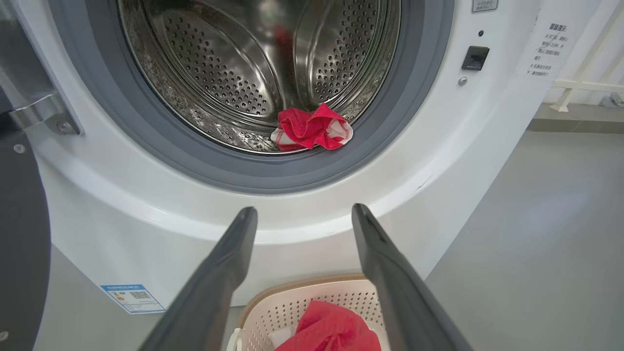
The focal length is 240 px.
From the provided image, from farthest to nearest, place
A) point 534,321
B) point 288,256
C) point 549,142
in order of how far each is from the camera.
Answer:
point 549,142
point 534,321
point 288,256

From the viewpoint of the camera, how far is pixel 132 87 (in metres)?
0.213

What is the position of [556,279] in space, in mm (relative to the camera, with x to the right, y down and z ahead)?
(564, 248, 515)

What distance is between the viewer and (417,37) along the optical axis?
0.207 meters

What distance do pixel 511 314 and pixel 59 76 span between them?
74.9 cm

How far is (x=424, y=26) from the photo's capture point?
196 millimetres

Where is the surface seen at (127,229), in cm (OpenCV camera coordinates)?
(-21.1, 6.8, 26.9)

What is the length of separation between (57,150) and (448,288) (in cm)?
65.2

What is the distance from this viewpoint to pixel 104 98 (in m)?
0.192

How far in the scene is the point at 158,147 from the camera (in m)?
0.229

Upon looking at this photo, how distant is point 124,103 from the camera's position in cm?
20.0

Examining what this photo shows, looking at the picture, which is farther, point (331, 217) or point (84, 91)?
point (331, 217)

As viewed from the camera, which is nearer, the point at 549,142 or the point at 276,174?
the point at 276,174

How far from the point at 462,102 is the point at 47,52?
0.364m

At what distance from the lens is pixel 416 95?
233mm

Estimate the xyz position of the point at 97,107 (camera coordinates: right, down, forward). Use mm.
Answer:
(-182, -54, 197)

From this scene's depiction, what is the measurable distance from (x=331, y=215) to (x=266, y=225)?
0.089 metres

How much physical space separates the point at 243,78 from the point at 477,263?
668mm

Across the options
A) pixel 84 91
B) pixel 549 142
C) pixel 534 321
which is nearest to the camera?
pixel 84 91

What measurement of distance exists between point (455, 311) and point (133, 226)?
55.9 centimetres

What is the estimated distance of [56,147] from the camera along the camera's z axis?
0.209 meters

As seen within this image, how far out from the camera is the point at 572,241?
1.987 ft

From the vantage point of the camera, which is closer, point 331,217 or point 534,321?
point 331,217
